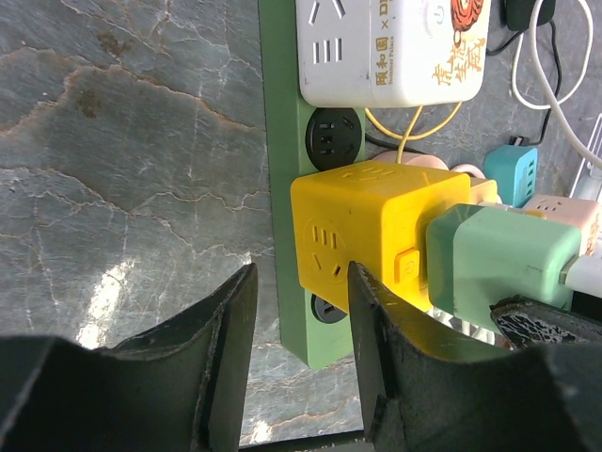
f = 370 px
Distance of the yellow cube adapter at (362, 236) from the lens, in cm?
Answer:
14.4cm
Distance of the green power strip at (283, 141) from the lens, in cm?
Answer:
18.6cm
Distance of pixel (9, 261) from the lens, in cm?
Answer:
13.8cm
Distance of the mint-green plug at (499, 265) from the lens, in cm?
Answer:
11.8cm
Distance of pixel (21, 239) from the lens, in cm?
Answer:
13.8cm
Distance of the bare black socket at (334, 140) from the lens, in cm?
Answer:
18.5cm
